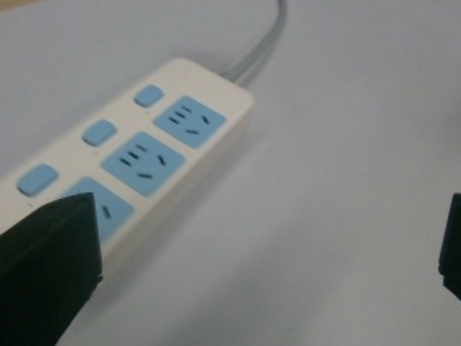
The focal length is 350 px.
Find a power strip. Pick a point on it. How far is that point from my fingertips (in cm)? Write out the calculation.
Where the fingertips would meet: pixel (267, 204), depth ≈ 11.4 cm
Power strip: pixel (130, 157), depth ≈ 19.4 cm
Forward = object depth − fingertip depth = 19.4 − 11.4 = 8.0 cm
Right of the fingertips ≈ -6.9 cm
Down from the fingertips ≈ -2.1 cm
Straight-line distance = √(forward² + right² + down²) = √(8.0² + (-6.9)² + (-2.1)²) = 10.8 cm
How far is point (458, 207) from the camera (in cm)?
8.1
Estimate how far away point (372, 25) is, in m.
0.383
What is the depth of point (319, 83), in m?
0.309
